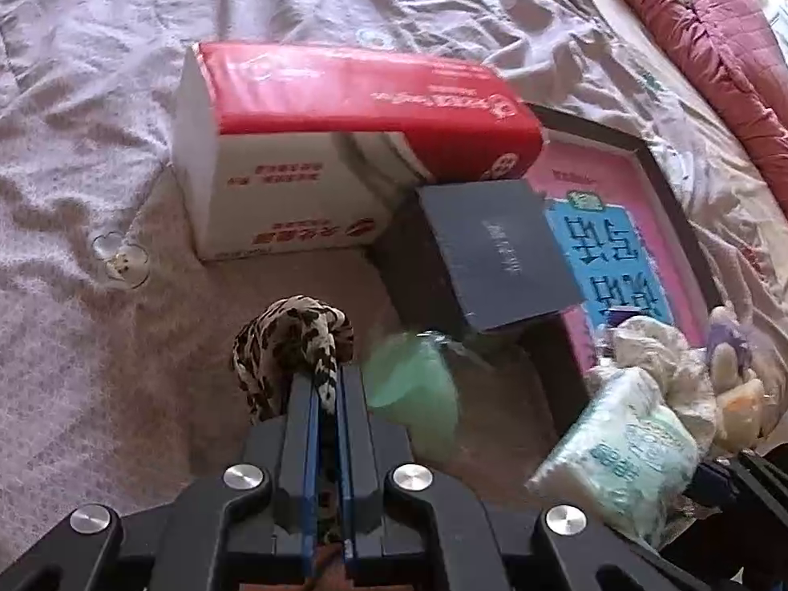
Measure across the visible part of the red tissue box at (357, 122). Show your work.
True span ≈ 9.9 cm
Endpoints: (350, 48), (370, 244)
Apparent span = √((370 - 350)² + (244 - 48)²) = 197 px
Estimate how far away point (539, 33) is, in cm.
48.2
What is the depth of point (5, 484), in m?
0.141
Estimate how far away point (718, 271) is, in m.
0.387
